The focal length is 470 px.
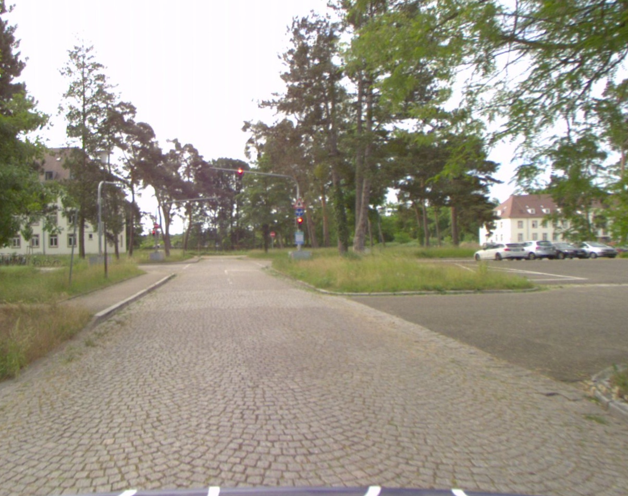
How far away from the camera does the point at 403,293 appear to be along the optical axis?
51.9 ft

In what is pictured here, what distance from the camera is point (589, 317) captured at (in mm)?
11638

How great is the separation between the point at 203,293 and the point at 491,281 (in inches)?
377

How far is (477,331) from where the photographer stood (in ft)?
32.2

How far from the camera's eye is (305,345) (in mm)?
8056

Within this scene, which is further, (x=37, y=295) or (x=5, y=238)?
(x=37, y=295)

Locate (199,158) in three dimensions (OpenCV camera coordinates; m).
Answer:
(-18.96, -14.46, 74.19)

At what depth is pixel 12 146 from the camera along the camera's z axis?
286 inches

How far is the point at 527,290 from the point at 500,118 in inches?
432

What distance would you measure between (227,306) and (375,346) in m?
5.76

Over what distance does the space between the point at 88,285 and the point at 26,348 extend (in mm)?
11298

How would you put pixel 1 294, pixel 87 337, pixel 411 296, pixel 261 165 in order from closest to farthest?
pixel 87 337 < pixel 1 294 < pixel 411 296 < pixel 261 165

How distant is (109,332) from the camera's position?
8911 millimetres

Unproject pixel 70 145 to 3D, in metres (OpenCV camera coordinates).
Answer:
(-26.68, -11.29, 47.36)

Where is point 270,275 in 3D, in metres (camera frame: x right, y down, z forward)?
(-2.81, 1.58, 27.27)

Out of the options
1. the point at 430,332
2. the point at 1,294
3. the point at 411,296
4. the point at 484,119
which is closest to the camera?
the point at 484,119

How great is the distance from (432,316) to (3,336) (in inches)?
352

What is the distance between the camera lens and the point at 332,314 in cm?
1183

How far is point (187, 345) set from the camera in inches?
301

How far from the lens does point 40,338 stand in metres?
6.85

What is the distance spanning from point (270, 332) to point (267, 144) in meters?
58.8

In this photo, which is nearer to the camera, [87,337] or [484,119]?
[484,119]
